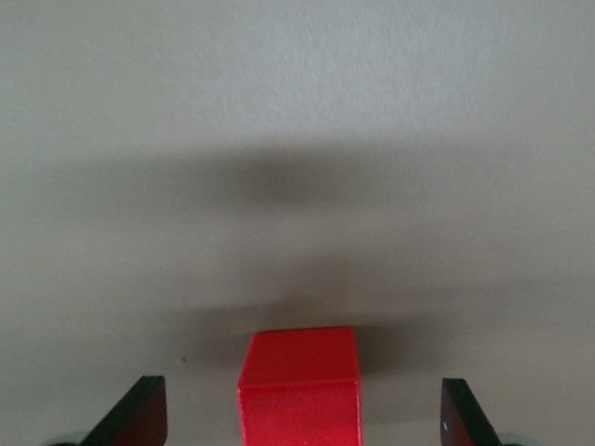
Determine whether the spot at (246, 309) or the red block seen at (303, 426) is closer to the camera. The red block seen at (303, 426)
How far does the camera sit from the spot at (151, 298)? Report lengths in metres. Approximately 0.230m
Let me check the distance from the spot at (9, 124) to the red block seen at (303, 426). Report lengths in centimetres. Approximately 18.0cm
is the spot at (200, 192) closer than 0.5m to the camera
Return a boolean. True
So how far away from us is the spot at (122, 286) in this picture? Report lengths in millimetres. Approximately 229mm
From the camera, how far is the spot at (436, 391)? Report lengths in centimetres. Approximately 23.6cm
